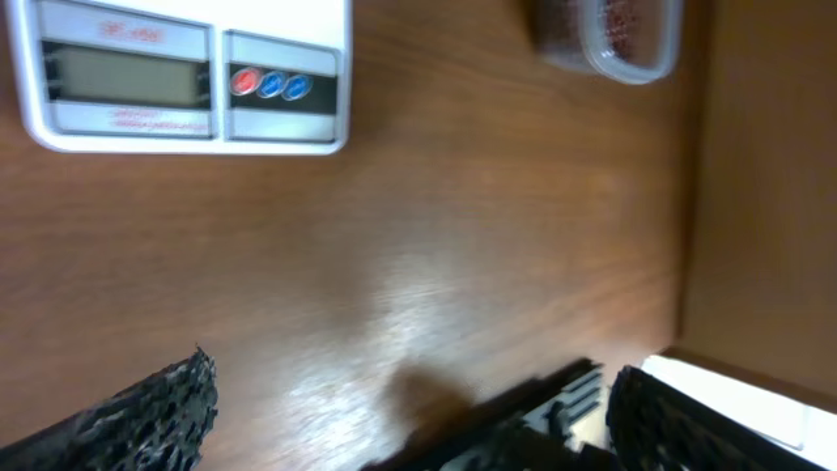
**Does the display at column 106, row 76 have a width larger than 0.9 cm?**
yes

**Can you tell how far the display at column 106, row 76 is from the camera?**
19.1 cm

